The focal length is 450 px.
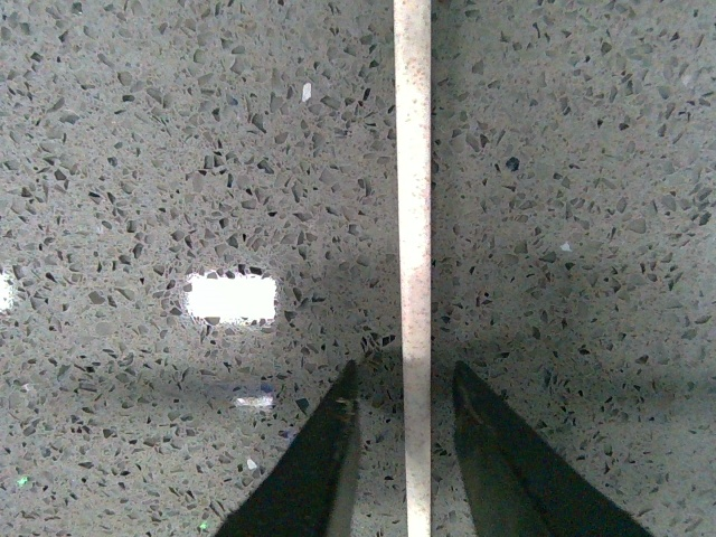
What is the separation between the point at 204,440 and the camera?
0.11m

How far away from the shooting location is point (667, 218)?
0.303ft

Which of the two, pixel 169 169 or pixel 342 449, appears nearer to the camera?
pixel 342 449

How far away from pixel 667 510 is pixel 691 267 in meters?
0.06

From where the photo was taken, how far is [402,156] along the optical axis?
0.09m

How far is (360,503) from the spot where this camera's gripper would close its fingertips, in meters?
0.04

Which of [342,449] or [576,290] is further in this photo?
[576,290]

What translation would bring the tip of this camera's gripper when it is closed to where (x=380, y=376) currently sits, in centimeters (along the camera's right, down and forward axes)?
(-0.3, 0.1, 0.1)

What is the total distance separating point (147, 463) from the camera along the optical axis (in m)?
0.11

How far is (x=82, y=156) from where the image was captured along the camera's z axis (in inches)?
3.75

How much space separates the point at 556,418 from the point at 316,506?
68mm

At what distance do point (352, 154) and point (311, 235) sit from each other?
0.02 m

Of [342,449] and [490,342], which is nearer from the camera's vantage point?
[342,449]

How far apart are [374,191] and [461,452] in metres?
0.06

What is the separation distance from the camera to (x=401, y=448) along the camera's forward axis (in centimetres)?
10.5

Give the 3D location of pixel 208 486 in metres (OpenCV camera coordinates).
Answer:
(-0.037, 0.053, 0.110)

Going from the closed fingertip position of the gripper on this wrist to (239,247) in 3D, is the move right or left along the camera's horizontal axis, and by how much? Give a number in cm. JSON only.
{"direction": "left", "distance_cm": 3.4}

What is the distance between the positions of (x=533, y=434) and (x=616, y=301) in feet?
0.13

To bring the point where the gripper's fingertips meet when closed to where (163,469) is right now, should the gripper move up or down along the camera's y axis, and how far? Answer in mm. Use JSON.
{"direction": "down", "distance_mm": 26}

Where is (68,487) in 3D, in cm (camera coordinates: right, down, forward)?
(-7.4, 5.4, 11.3)

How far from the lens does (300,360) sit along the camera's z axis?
0.336ft

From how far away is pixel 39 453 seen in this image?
111mm

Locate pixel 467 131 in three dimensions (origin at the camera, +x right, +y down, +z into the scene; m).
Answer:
(0.022, -0.029, 0.091)

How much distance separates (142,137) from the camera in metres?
0.09

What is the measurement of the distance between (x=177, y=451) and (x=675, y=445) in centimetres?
12.0
